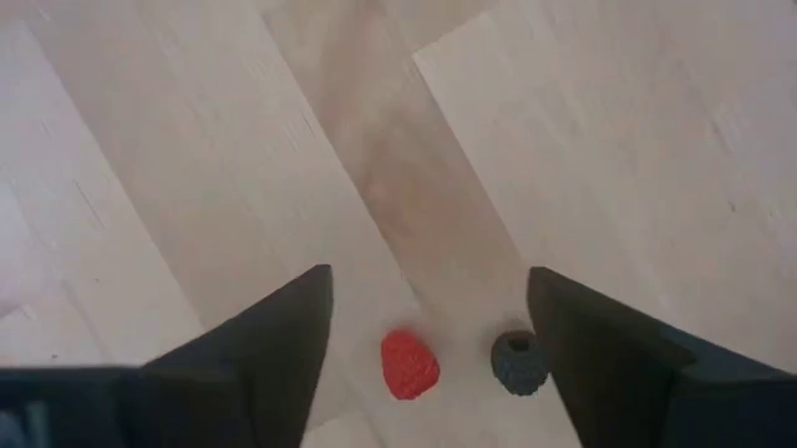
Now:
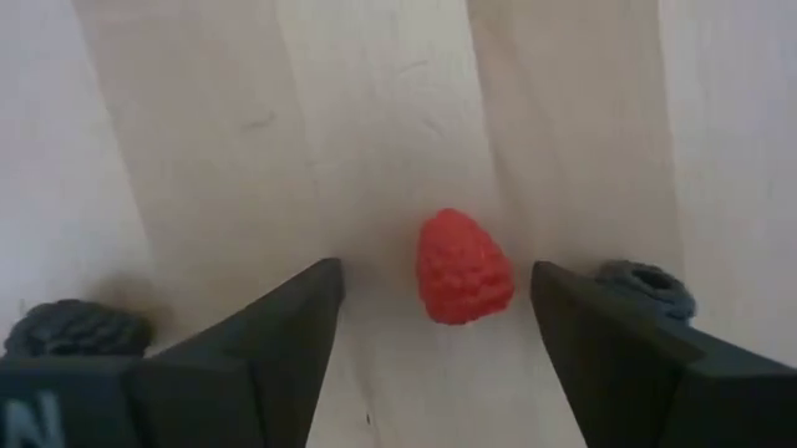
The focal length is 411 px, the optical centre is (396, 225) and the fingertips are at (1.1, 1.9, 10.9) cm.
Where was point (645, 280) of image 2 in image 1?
[513, 347]
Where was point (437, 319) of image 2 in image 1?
[399, 397]
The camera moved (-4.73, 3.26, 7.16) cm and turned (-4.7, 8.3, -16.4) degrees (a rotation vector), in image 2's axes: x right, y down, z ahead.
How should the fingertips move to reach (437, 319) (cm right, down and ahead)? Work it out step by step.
Match in image 1: (399, 397)
Lens distortion: small
With the camera's turn undone = (399, 397) rotated by (4.7, -8.3, 16.4) degrees = (297, 347)
Parallax in x = 297 - 437 = -140 px
Pixels from centre = 297 - 396 = -99 px
Depth = (focal length · move right - pixels from centre · move ahead) / parallax = (411 · (-4.73) - (-99) · 7.16) / (-140) = (-1944.03 - (-708.84)) / (-140) = -1235.19 / (-140) = 8.8 cm
Right of the camera = (x - centre x) · depth / focal length = (437 - 396) · 8.8 / 411 = 0.9 cm
Down from the camera = (y - centre y) · depth / focal length = (319 - 225) · 8.8 / 411 = 2.0 cm
Offset = (right, down, depth) - fingertips = (0.9, 2.0, 8.8) - (1.1, 1.9, 10.9) = (-0.2, 0.1, -2.1) cm
Between the fingers? yes
